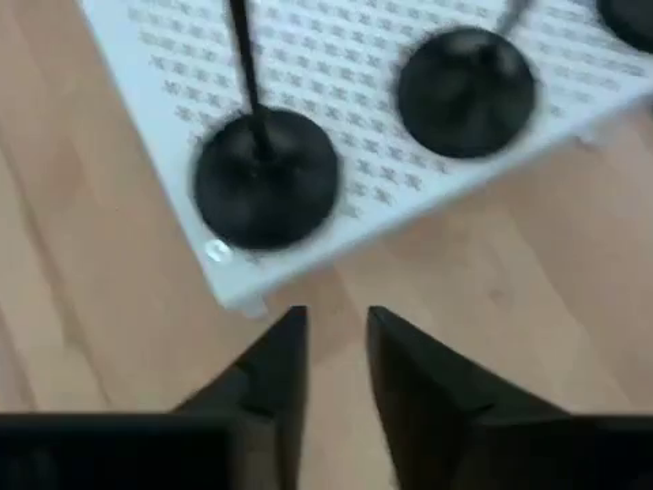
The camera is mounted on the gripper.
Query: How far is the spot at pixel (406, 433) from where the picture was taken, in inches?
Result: 3.1
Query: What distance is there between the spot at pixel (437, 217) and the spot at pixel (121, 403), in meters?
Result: 0.269
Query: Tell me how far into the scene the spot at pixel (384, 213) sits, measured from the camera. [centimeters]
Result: 19.9
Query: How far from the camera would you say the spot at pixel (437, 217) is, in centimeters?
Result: 34.7
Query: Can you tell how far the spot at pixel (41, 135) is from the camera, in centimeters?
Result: 34.2
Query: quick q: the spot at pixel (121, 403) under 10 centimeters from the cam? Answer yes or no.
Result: No.
